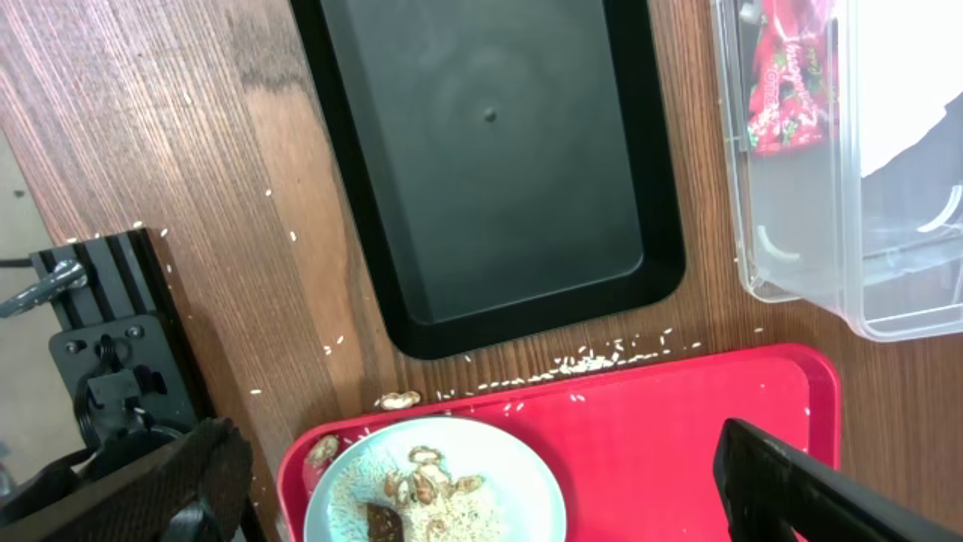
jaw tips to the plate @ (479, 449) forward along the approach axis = 19 cm
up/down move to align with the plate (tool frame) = 19 cm down
